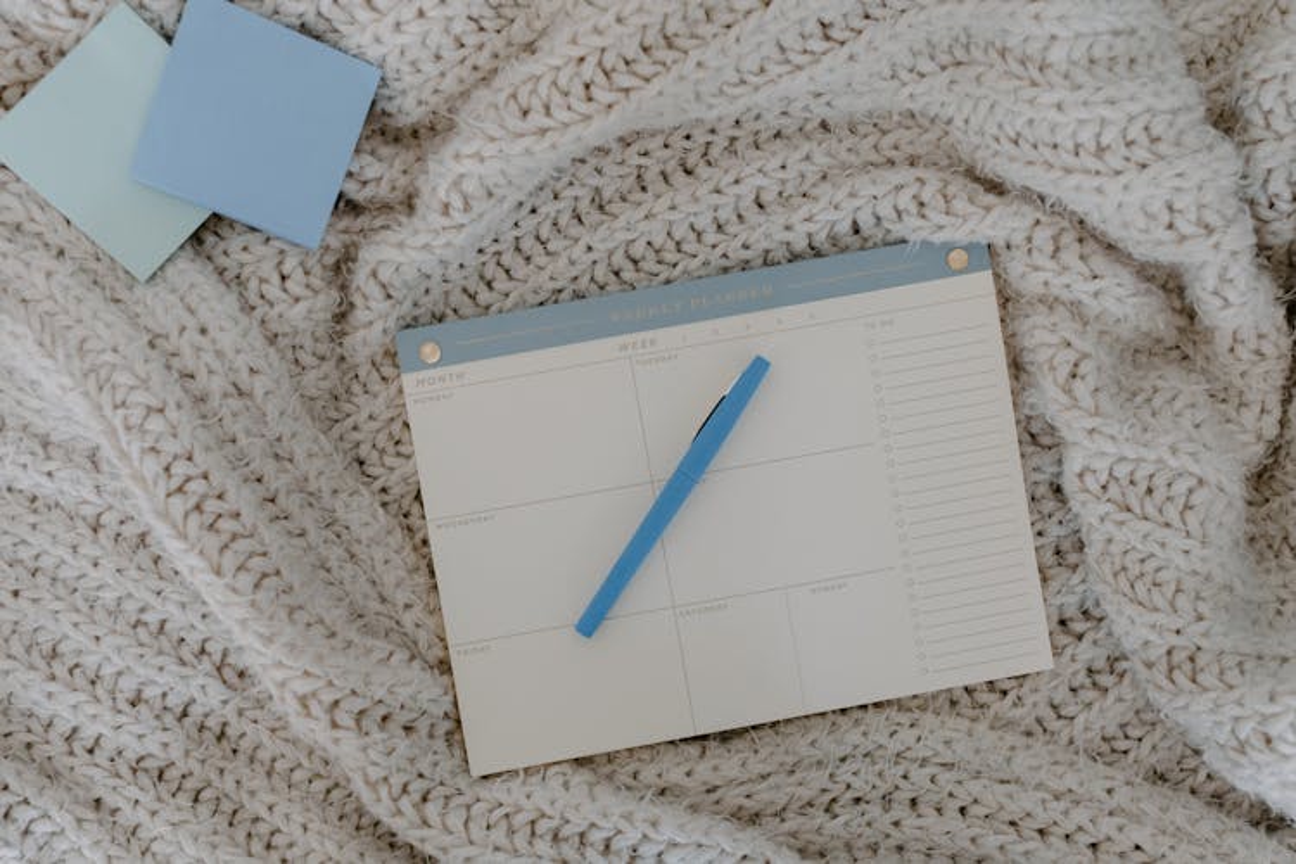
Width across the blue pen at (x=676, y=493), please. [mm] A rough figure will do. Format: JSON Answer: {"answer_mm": 10}
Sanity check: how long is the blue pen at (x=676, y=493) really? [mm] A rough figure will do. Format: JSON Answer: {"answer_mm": 136}
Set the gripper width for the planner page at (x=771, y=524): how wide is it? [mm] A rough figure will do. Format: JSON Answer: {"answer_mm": 247}
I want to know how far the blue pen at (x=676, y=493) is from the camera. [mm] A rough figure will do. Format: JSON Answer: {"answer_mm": 758}
